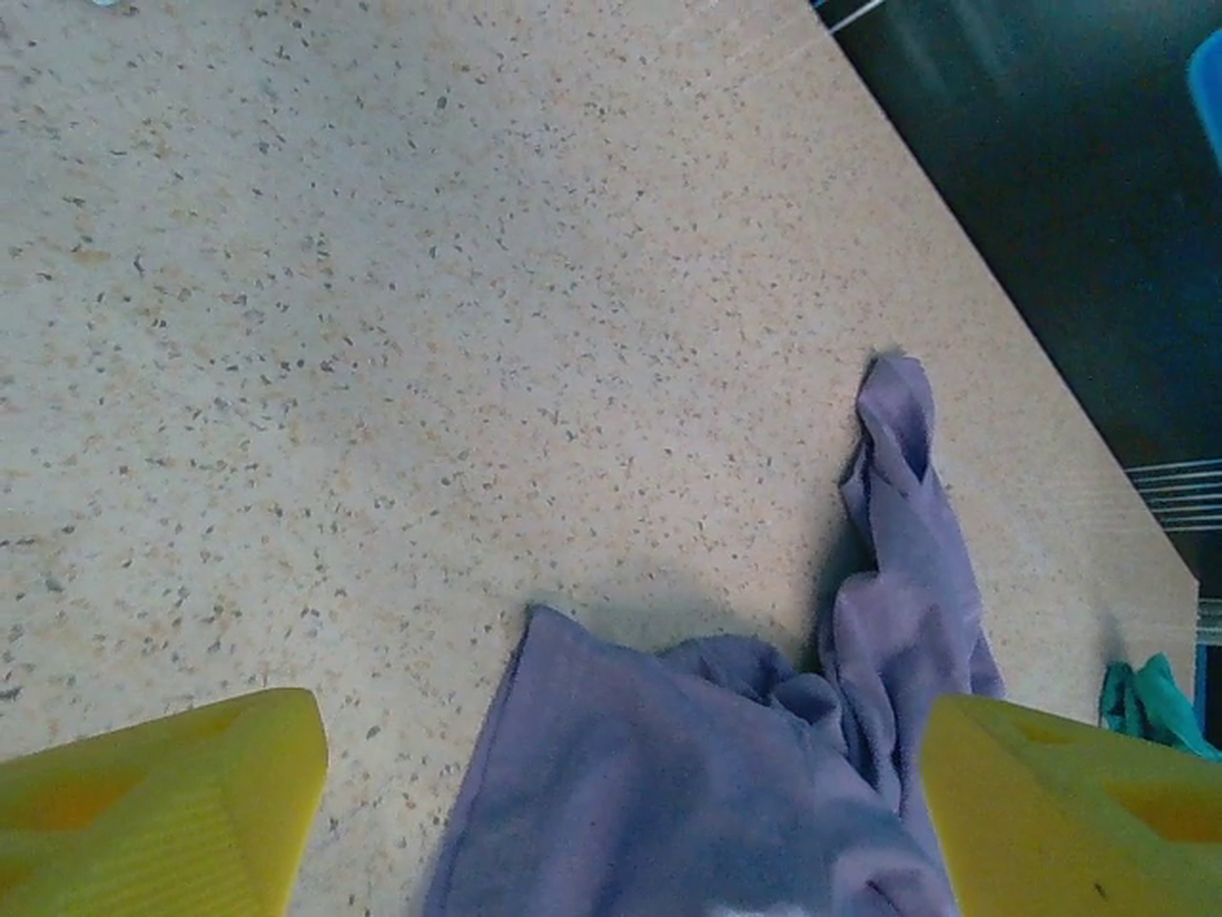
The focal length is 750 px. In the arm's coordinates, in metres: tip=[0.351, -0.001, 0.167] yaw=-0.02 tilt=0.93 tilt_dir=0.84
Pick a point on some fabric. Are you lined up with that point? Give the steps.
Fabric: at (707, 778)
Where the gripper would land if lowered vertically: (264, 650)
Gap right in the image ~ 0.150 m
Gap up in the image ~ -0.050 m
Image right, in the arm's axes = (cos(yaw), sin(yaw)) = (cos(-0.02), sin(-0.02)) = (1.000, -0.020)
Image up, in the arm's axes = (-sin(yaw), cos(yaw)) = (0.020, 1.000)
Move = gap right * image right + gap up * image up = 0.150 * (1.000, -0.020) + (-0.050) * (0.020, 1.000) = (0.149, -0.053) m
Goal = tip + move = (0.351, -0.001) + (0.149, -0.053) = (0.500, -0.054) m
Length of the move = sqrt(0.149**2 + (-0.053)**2) = 0.158 m
Lined up (within 0.02 m)? 0.158 >= 0.02, so no
